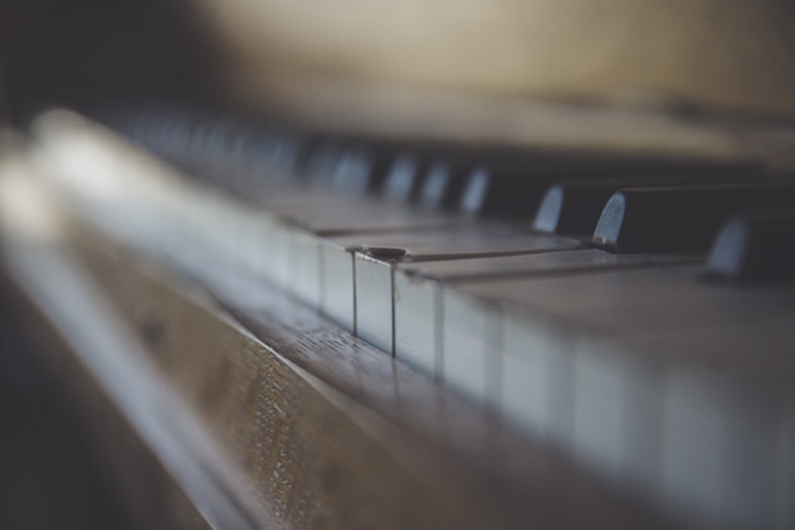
The camera depth at the black piano key located at (553, 167) is 14.4 inches.
The estimated depth of the white piano key located at (473, 268) from the camera is 10.4 inches.
A string stretched from the black piano key located at (553, 167) to the white piano key located at (473, 268) would measure 4.2 inches.
Seen from the camera, the spot at (728, 281) lies at a depth of 9.7 inches.
The distance between the lens and the spot at (391, 343) is 10.6 inches.
Seen from the camera, the spot at (659, 151) lies at a depth of 14.6 inches.
